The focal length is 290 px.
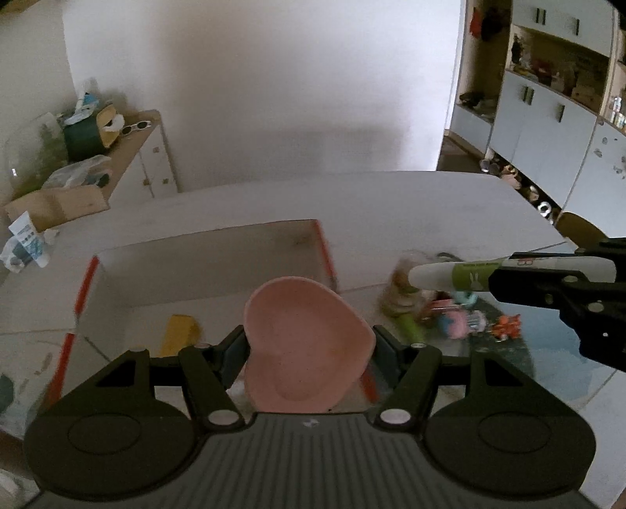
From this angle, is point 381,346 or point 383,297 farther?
point 383,297

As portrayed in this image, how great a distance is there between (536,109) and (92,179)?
2.65 meters

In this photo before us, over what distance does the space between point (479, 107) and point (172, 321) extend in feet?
10.10

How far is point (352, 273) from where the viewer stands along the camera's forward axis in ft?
1.32

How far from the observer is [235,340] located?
12.7cm

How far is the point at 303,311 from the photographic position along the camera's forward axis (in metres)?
0.15

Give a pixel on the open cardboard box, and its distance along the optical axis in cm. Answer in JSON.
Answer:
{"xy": [219, 251], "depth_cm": 32.2}

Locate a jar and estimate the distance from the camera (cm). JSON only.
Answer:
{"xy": [399, 290], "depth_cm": 31.6}

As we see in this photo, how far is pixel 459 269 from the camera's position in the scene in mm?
156

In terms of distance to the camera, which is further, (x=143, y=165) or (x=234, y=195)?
(x=143, y=165)

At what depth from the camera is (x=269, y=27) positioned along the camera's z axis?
31.40 inches

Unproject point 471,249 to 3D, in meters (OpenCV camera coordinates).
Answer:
(0.267, -0.016, 0.435)

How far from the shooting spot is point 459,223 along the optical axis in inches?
18.99

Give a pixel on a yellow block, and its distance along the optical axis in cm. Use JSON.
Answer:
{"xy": [178, 333], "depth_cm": 29.4}

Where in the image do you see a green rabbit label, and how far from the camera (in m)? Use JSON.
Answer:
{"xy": [470, 274], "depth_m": 0.146}

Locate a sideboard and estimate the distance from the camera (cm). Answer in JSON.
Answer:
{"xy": [133, 157], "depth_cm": 68.7}

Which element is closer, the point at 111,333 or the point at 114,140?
the point at 111,333

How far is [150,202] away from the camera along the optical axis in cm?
53.7

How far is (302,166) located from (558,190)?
1.92 m

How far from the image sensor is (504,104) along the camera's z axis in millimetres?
1847

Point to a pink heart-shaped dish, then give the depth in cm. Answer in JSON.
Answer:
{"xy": [305, 345], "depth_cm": 14.4}

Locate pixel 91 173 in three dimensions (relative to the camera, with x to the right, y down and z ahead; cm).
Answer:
(-53.2, -20.8, 53.7)

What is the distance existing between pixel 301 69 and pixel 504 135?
80.54 inches
